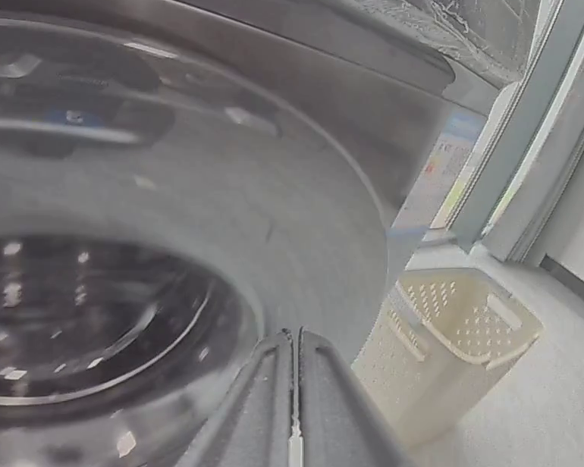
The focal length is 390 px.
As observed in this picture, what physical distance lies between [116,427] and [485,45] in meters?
0.45

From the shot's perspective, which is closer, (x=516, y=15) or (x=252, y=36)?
(x=252, y=36)

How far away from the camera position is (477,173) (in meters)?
1.83

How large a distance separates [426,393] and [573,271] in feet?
6.20

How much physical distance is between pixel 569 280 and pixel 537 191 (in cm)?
63.8

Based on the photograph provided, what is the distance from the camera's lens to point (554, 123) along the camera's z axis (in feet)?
5.57

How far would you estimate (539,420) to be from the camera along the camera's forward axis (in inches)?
42.16

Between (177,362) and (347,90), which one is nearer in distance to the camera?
(347,90)

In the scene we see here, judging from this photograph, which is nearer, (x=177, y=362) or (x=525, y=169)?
(x=177, y=362)

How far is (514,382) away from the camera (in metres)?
1.20

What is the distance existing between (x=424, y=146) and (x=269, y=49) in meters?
0.15

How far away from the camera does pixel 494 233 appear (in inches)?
78.97

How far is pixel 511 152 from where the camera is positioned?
5.765 feet

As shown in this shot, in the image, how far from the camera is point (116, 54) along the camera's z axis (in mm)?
121

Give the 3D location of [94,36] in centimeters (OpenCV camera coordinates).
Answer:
(-6.8, -6.4, 11.3)

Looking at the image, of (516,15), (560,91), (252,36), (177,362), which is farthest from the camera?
(560,91)

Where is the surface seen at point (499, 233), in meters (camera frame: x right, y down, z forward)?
(1.095, 0.038, 1.988)

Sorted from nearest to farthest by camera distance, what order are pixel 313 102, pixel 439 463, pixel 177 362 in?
pixel 313 102 → pixel 177 362 → pixel 439 463

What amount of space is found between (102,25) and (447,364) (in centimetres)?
70.0

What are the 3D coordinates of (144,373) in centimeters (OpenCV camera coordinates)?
(-14.2, 14.3, 38.0)

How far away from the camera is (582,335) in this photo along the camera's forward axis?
1646 millimetres

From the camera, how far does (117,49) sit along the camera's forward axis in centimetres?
12.0

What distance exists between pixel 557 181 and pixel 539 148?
205 mm
